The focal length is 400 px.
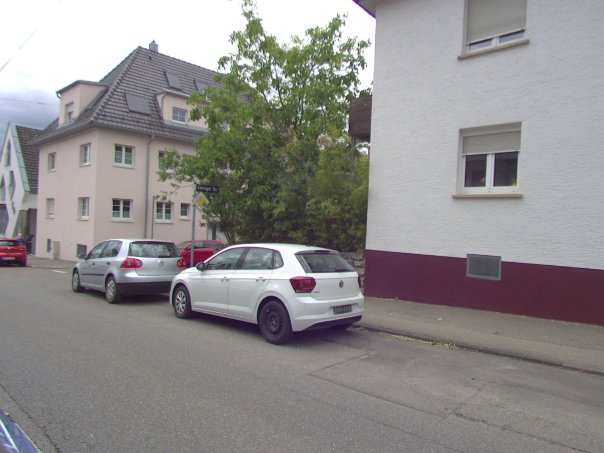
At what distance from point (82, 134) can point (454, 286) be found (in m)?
21.8

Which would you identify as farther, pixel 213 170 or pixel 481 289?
pixel 213 170

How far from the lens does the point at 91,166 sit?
2151 cm

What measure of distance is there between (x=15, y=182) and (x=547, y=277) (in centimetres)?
3763

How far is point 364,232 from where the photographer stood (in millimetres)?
9956

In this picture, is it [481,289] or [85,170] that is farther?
[85,170]

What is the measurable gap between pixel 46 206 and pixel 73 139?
606 centimetres

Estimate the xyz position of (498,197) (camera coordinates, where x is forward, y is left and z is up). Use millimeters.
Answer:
(7760, -3912, 569)

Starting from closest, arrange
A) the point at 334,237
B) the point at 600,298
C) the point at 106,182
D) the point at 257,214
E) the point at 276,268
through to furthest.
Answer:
the point at 276,268 < the point at 600,298 < the point at 334,237 < the point at 257,214 < the point at 106,182

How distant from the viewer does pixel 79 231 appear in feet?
73.4

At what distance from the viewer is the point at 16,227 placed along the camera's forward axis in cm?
3234

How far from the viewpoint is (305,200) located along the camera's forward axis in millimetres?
11194

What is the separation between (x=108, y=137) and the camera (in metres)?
21.4

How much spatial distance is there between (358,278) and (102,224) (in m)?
19.0

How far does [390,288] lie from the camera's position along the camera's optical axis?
9323 millimetres

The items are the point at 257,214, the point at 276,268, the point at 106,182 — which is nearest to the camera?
the point at 276,268

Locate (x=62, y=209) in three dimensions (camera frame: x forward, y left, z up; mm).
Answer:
(24547, 14606, 1044)

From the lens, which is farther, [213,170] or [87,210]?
[87,210]

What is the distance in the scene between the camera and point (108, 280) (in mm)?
9116

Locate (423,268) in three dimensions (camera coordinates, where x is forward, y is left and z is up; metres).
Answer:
(8.75, -2.73, -0.91)

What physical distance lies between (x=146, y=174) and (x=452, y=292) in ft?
63.3

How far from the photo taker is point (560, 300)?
7.00 metres

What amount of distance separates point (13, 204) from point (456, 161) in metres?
36.0
